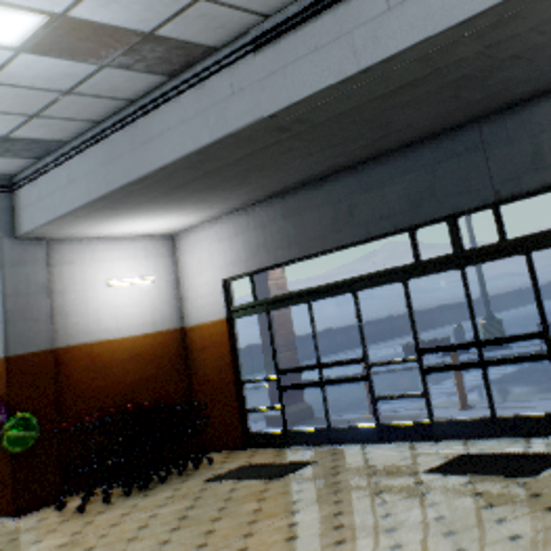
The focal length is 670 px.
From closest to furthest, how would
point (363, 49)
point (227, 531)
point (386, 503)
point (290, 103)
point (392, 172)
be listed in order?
1. point (363, 49)
2. point (290, 103)
3. point (386, 503)
4. point (227, 531)
5. point (392, 172)

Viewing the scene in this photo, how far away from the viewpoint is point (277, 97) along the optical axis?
6776 mm

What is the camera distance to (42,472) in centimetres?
1138

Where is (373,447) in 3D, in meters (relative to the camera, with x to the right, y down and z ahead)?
(1.48, 2.34, 10.05)

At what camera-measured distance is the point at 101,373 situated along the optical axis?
12.4 m

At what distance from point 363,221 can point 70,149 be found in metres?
4.31

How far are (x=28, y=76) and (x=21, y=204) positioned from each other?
4.03m

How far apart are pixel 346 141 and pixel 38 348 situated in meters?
6.08

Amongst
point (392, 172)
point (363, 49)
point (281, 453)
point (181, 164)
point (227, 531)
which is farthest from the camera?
point (281, 453)

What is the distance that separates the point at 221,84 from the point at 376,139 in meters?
2.24

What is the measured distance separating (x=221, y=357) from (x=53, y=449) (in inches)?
113

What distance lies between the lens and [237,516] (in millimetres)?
8056

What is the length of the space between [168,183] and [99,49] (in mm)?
2489

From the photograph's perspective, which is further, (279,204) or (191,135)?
(279,204)

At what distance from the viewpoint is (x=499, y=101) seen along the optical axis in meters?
7.58

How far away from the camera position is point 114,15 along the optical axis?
252 inches

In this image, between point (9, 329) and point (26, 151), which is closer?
point (26, 151)

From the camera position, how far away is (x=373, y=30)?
5754 mm

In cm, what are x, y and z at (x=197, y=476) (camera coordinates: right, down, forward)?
(-102, 282, 1098)

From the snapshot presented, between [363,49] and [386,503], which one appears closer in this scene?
[363,49]

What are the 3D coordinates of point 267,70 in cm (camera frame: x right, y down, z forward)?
(-8, -217, 687)

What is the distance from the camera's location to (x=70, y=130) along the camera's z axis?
9.63 metres

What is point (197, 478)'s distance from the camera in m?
10.8
